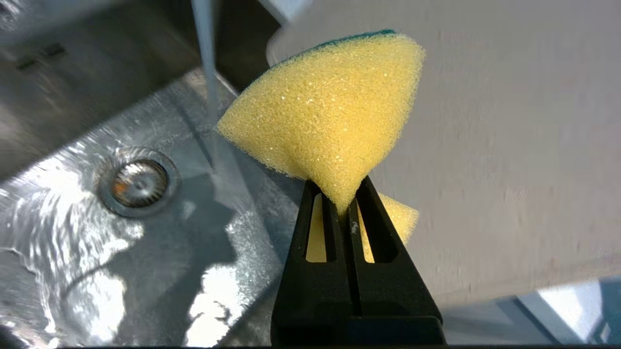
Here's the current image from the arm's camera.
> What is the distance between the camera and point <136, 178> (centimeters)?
46.2 centimeters
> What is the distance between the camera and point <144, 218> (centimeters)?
45.2 centimeters
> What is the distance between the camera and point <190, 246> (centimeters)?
46.4 centimeters
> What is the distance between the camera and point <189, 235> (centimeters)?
46.8 centimeters
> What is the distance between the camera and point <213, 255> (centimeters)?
47.2 centimeters
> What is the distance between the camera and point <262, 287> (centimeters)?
48.1 centimeters
